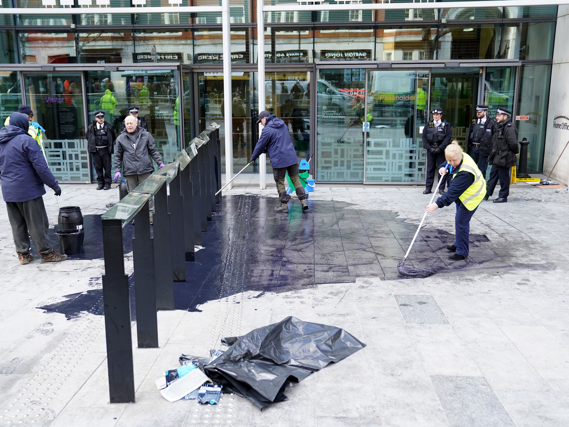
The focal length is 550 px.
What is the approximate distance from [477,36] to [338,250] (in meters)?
8.49

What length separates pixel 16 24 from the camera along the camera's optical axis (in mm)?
14287

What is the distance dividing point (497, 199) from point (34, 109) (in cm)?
1103

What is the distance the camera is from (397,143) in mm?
13102

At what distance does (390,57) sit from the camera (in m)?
13.9

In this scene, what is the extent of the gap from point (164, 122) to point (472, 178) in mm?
8541

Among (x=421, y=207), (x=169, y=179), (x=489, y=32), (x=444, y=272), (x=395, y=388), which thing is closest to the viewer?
(x=395, y=388)

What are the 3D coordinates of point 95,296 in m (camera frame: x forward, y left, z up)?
(6.26, 2.15, -0.94)

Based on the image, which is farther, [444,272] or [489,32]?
[489,32]

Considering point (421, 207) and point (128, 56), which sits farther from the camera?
point (128, 56)

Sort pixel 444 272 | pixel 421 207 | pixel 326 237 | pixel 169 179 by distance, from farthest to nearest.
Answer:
pixel 421 207 > pixel 326 237 > pixel 444 272 > pixel 169 179

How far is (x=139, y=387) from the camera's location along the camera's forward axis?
4.27m

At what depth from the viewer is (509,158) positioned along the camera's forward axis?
11.0 meters

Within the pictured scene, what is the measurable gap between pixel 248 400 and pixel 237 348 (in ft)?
1.71

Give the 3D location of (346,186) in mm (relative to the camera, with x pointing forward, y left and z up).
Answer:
(13282, -1478, 657)

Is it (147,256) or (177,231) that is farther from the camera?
(177,231)

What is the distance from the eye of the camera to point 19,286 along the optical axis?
6568 millimetres

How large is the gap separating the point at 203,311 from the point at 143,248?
141cm

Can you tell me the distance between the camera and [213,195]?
34.8 feet

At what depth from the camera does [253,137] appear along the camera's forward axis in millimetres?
14659

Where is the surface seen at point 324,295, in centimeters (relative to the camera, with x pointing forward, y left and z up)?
(622, -44, -93)

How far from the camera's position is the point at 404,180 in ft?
43.7

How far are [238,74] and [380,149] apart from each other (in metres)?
4.14
